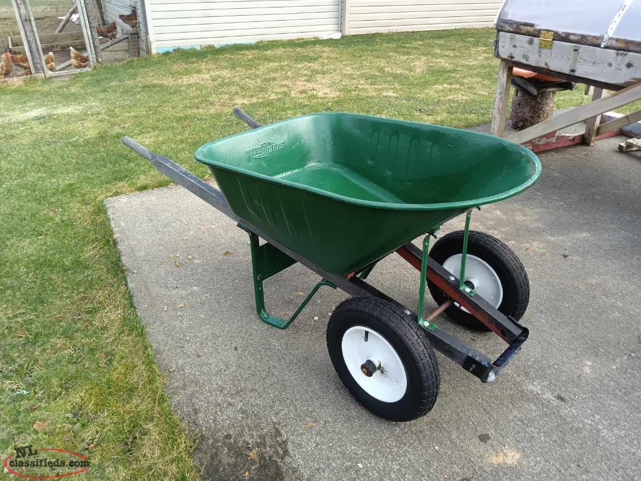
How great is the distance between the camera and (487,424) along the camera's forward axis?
2096mm

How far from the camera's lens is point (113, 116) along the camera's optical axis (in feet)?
20.5

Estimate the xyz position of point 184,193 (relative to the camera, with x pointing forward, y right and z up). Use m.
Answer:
(4.26, -1.15, 0.40)

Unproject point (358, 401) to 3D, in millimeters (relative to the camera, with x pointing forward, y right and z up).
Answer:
(2156, 163, -691)

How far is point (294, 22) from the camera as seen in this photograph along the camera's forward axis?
36.0 feet

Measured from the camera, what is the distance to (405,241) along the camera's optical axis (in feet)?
6.13

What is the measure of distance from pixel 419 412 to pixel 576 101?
6140 mm

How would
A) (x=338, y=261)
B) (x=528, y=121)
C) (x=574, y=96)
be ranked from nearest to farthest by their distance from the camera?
(x=338, y=261) → (x=528, y=121) → (x=574, y=96)

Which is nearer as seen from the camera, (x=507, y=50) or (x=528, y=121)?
(x=507, y=50)

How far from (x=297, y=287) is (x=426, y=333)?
118 cm

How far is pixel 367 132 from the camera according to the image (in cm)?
267

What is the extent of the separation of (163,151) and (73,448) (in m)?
3.53

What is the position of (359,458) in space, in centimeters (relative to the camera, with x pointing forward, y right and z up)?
(196, 15, -85)

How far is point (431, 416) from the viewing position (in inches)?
84.5

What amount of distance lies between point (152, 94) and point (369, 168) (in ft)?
18.0

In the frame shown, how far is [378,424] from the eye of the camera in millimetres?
2107

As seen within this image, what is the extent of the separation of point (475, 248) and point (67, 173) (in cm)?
381

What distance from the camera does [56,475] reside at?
1934mm

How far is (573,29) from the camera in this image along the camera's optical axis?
11.4 ft

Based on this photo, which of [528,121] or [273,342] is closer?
[273,342]

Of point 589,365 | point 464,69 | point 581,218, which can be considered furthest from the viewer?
point 464,69

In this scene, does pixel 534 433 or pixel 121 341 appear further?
pixel 121 341

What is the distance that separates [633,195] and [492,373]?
3057 millimetres
